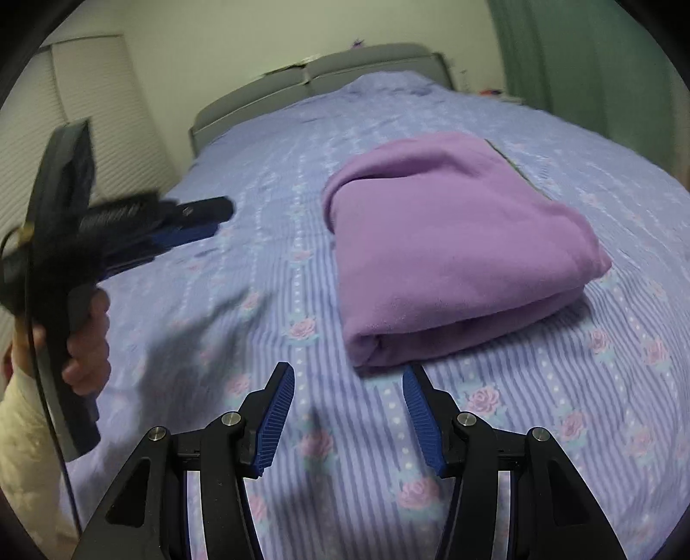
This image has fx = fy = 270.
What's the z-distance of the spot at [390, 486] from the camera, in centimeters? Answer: Close to 11.5 cm.
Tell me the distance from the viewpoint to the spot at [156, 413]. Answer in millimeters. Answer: 170 mm, roughly.
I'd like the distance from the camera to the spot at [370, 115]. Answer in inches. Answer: Approximately 26.2 in.
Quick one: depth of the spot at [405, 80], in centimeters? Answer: The spot at [405, 80] sits about 95.6 cm away.
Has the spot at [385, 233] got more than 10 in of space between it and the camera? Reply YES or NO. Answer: NO
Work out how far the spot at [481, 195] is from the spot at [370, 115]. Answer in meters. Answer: It's about 0.698 m.
